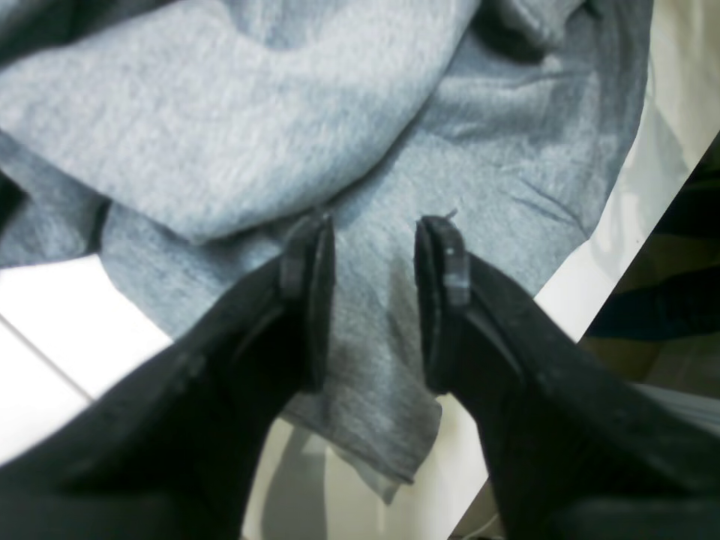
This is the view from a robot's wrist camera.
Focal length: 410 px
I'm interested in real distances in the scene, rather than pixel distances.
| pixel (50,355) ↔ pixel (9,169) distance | 6 centimetres |
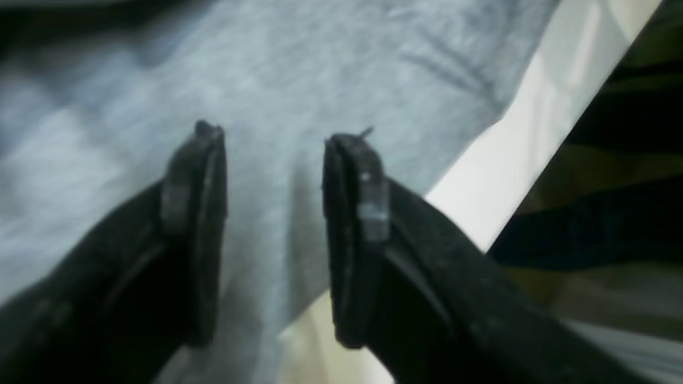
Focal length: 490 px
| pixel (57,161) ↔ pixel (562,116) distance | 23 centimetres |
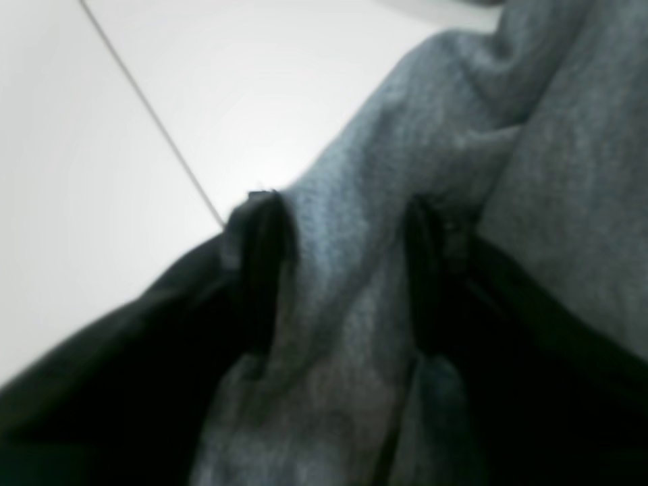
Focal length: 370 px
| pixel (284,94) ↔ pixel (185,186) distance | 5 centimetres |
